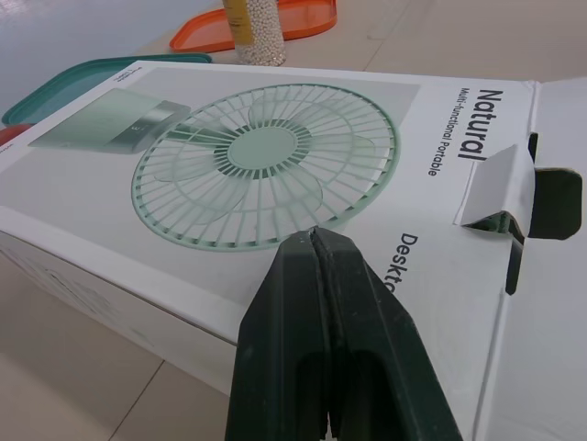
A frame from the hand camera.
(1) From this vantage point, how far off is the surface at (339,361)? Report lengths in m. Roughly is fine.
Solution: Looks like 0.06 metres.
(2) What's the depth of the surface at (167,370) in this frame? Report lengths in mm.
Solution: 178 millimetres, roughly.
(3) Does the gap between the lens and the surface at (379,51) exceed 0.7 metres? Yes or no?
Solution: no
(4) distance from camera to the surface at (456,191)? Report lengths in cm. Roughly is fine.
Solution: That's 12 centimetres.
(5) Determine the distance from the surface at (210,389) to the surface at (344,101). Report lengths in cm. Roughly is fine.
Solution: Around 15 centimetres, point to point.
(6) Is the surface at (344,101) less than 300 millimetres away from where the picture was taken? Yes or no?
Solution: yes
